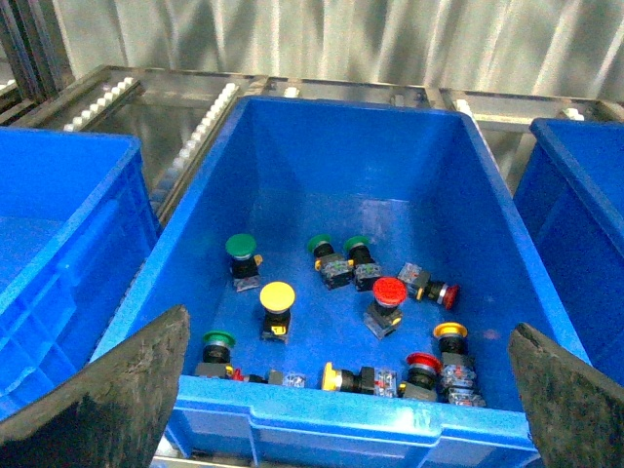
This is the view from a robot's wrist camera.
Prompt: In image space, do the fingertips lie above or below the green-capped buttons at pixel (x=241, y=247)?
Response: below

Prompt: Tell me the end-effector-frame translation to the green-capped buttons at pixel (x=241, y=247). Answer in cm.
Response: left by 10.1 centimeters, down by 19.4 centimeters, forward by 36.1 centimeters

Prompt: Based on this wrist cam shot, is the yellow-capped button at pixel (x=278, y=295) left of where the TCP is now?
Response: yes

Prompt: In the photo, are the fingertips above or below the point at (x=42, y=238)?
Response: below

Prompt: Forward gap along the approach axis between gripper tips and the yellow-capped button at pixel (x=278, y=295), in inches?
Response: 11.1 inches

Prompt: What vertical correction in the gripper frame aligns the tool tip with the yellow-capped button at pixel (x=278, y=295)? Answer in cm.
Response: down by 21.3 centimeters

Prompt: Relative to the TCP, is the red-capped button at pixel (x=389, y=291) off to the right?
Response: yes

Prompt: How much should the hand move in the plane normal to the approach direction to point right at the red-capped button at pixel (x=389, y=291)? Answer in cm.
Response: right by 8.2 centimeters, down by 21.0 centimeters

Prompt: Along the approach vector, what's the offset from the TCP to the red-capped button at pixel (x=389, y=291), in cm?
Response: 28.6 centimeters

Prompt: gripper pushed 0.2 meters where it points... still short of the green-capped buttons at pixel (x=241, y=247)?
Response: yes

